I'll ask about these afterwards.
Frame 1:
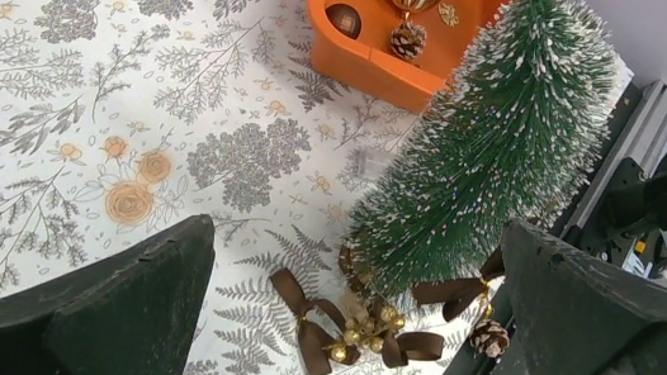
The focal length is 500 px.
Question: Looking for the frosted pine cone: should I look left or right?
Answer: right

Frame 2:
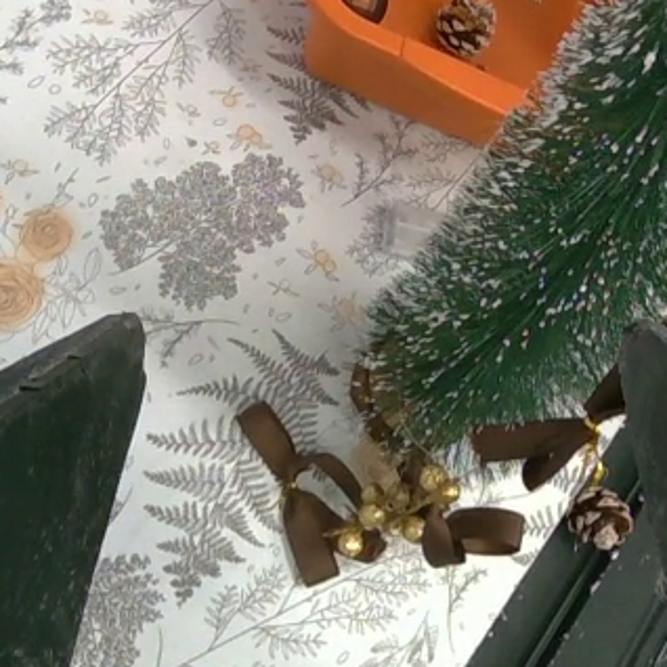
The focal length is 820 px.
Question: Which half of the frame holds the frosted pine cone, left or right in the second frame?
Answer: right

